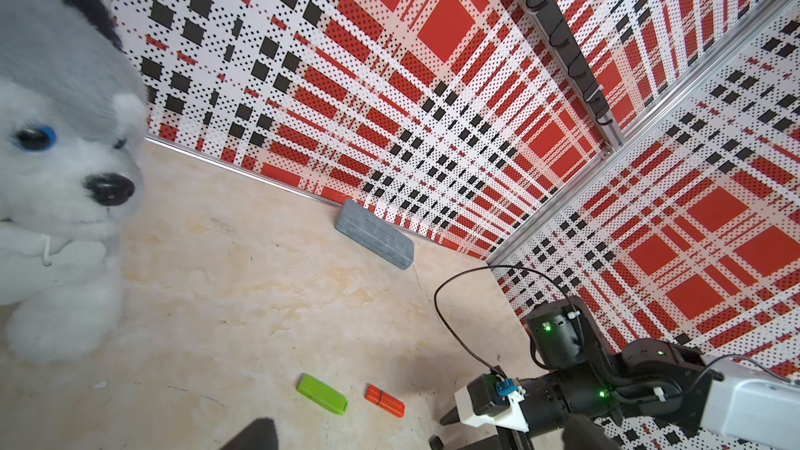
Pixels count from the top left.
sideways alignment to the green usb drive (centimetres; positive means right): -11.4
the green usb drive distance along gripper axis (centimetres): 17.3
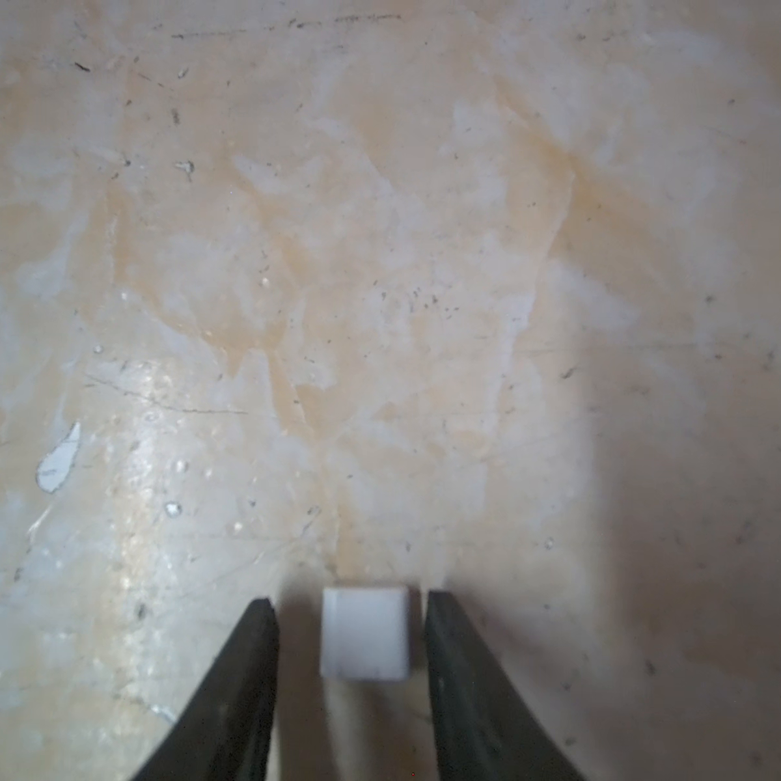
sideways alignment to the white block (centimetres; use signs: + is right): 0.4
